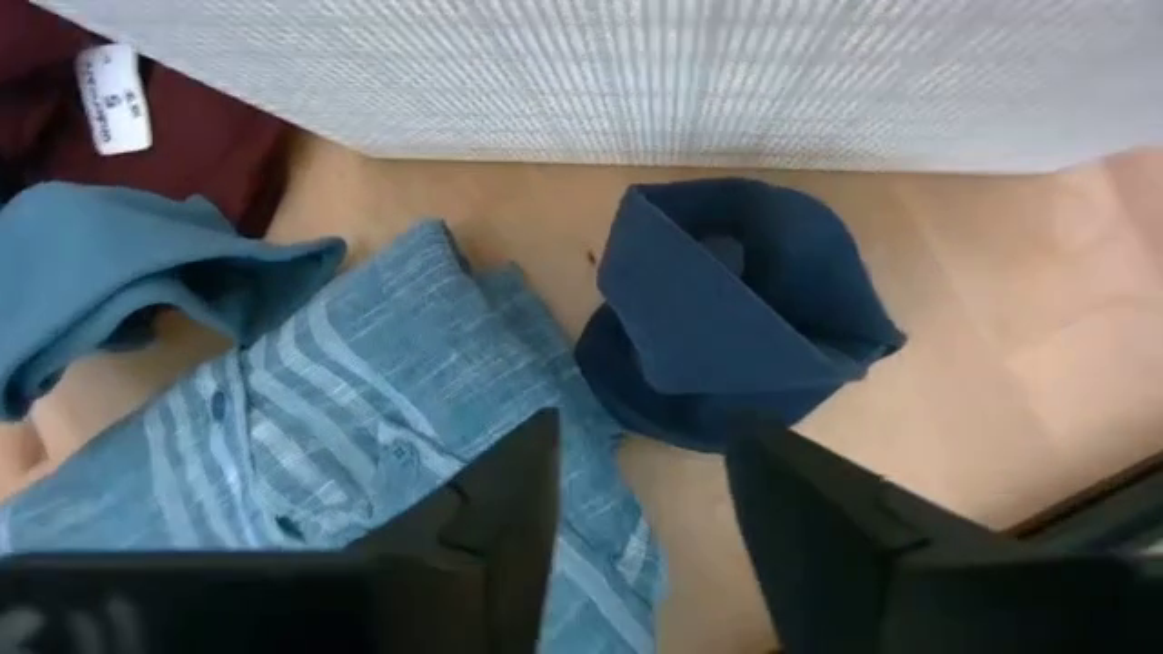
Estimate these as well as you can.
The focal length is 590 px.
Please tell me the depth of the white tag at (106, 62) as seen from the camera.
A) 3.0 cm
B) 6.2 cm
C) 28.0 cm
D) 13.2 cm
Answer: C
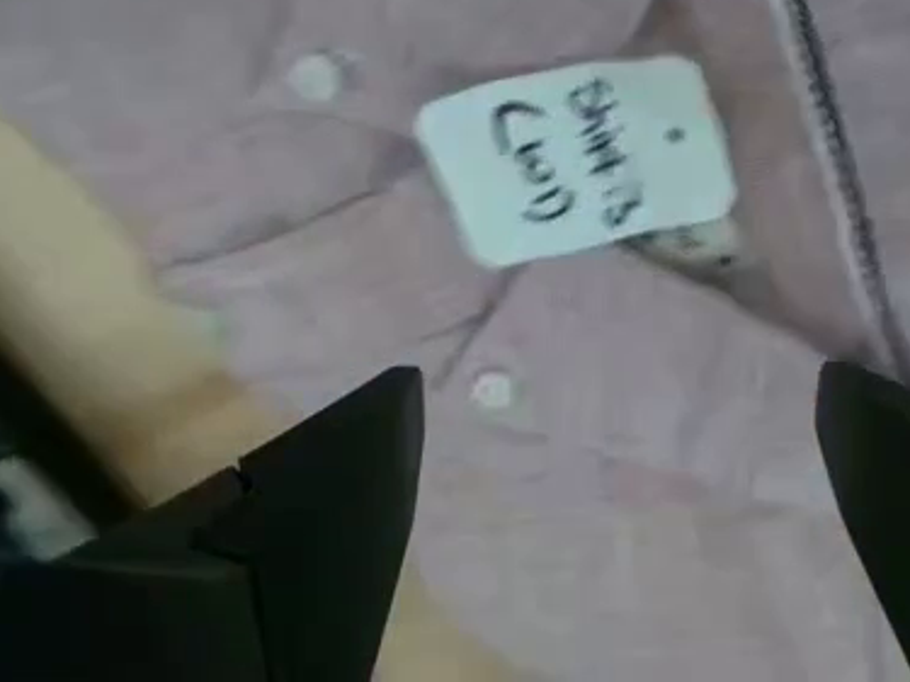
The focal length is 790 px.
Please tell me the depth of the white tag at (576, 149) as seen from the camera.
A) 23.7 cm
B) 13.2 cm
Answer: B
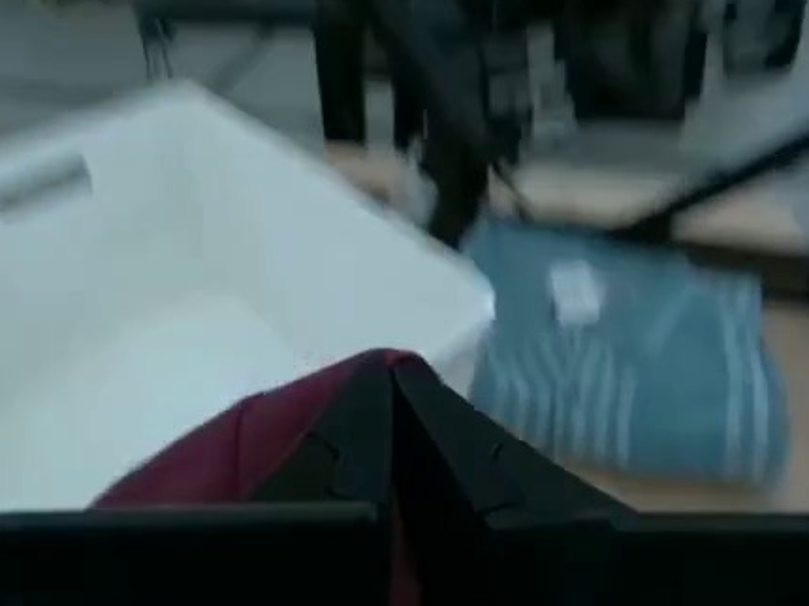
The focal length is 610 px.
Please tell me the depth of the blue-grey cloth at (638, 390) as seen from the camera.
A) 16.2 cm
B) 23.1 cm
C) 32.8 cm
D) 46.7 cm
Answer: D
